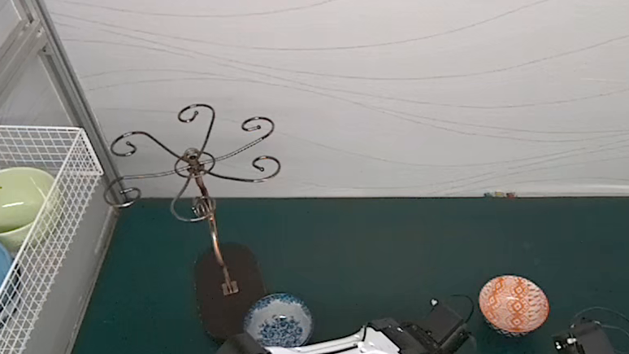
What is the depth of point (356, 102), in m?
1.11
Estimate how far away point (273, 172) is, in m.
0.80
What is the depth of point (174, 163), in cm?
84.1
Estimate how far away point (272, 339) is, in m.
1.01
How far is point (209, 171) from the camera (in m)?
0.83
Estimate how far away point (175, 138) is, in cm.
87.1
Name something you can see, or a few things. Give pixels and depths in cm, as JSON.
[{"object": "red white patterned bowl", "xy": [514, 303], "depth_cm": 105.9}, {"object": "metal mug tree stand", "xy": [197, 166], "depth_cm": 83.9}]
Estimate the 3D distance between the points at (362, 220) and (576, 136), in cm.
45.4
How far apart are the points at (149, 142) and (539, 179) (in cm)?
75.9
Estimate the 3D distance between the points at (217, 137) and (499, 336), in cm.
54.7
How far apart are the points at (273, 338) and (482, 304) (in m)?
0.36
